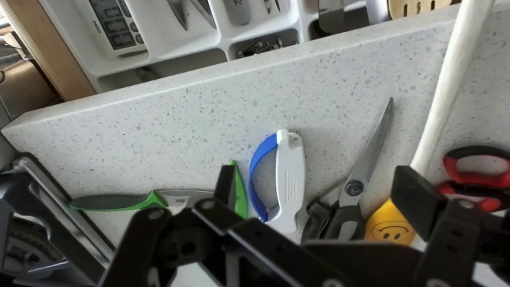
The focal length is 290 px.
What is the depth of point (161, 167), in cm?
32.0
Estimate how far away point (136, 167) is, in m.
0.323
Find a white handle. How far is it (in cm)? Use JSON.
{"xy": [289, 152], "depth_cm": 27.7}
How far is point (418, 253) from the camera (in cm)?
8.9
